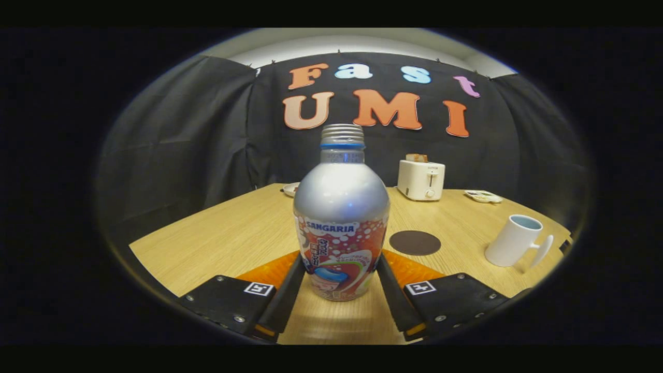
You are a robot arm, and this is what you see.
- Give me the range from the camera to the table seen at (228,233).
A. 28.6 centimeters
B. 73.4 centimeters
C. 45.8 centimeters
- A
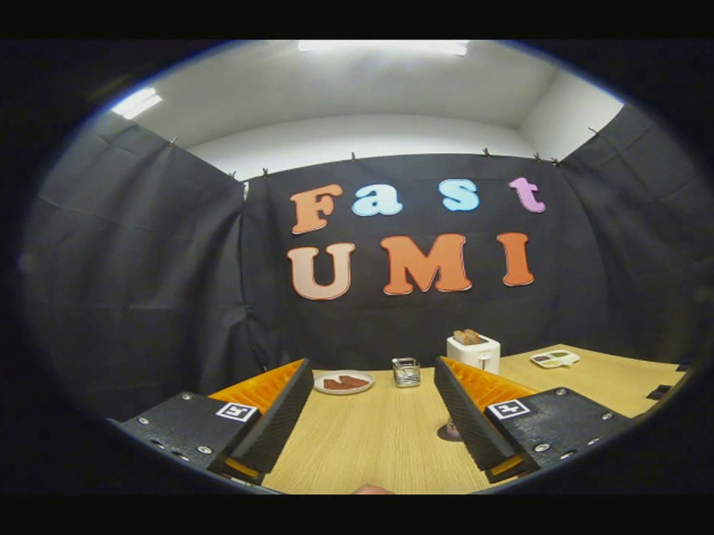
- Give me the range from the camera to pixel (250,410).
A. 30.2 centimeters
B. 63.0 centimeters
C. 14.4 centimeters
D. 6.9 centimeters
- D
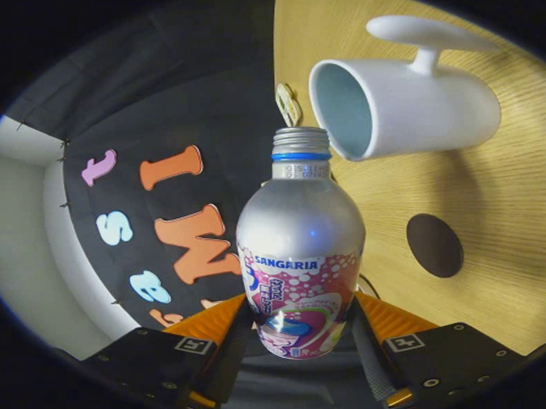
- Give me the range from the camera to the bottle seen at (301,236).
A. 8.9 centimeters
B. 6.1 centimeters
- A
